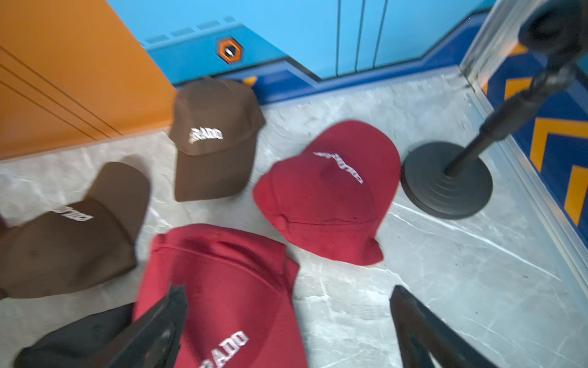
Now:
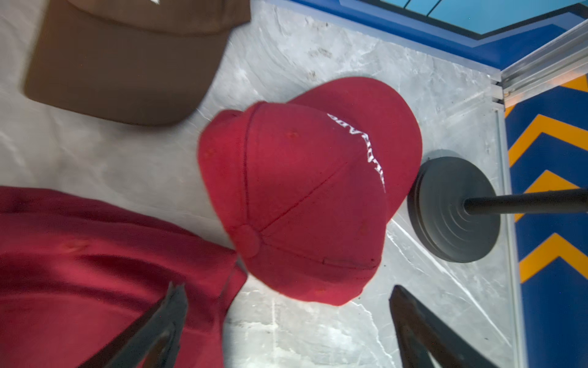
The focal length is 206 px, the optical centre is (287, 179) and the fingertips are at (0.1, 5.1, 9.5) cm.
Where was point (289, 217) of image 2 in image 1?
[298, 206]
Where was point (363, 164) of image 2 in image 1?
[334, 170]
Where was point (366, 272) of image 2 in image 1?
[353, 226]
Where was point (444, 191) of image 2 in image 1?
[425, 168]
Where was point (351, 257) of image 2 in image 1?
[337, 217]
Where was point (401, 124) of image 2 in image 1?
[370, 138]
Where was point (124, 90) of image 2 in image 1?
[215, 182]
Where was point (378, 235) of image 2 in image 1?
[355, 204]
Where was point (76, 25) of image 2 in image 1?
[191, 163]
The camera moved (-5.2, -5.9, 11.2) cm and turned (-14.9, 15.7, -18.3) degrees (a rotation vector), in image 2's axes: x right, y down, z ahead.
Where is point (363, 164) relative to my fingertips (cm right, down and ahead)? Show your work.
Match in image 1: (334, 170)
Lens distortion: small
Without the rotation = (334, 170) rotated by (14.9, -15.7, 18.3) degrees = (287, 123)
Disparity in x = 287 - 363 = -76 px
Pixels from centre = 287 - 287 = 0 px
Depth = (focal length · move right - pixels from centre · move ahead) / disparity = (206 · (-5.2) - 0 · 11.2) / (-76) = (-1071.2 - 0) / (-76) = -1071.2 / (-76) = 14.1 cm
Right of the camera = (x - centre x) · depth / focal length = (363 - 287) · 14.1 / 206 = 5.2 cm
Down from the camera = (y - centre y) · depth / focal length = (164 - 179) · 14.1 / 206 = -1.0 cm
Offset = (right, down, depth) - fingertips = (5.2, -1.0, 14.1) - (0.1, 5.1, 9.5) = (5.1, -6.1, 4.6) cm
Between the fingers? no
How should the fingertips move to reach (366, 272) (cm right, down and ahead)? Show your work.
Match in image 1: (353, 226)
Lens distortion: small
Without the rotation = (353, 226) rotated by (14.9, -15.7, 18.3) degrees = (286, 180)
Disparity in y = 180 - 272 = -92 px
Pixels from centre = 180 - 179 = 1 px
Depth = (focal length · move down - pixels from centre · move ahead) / disparity = (206 · (-5.9) - 1 · 11.2) / (-92) = (-1215.4 - 11.2) / (-92) = -1226.6 / (-92) = 13.3 cm
Right of the camera ≈ 5.1 cm
Down from the camera ≈ 5.6 cm
Offset = (right, down, depth) - fingertips = (5.1, 5.6, 13.3) - (0.1, 5.1, 9.5) = (5.0, 0.5, 3.8) cm
Between the fingers? no
